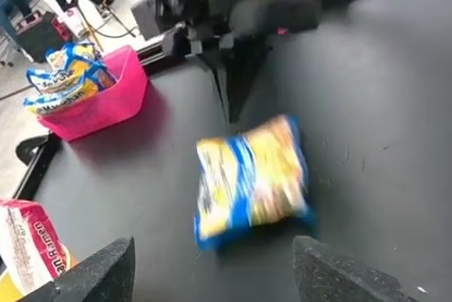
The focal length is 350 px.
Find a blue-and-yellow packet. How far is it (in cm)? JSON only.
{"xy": [253, 190], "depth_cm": 32.5}
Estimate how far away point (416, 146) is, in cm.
31.1
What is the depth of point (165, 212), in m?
0.417
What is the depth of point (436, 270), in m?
0.248
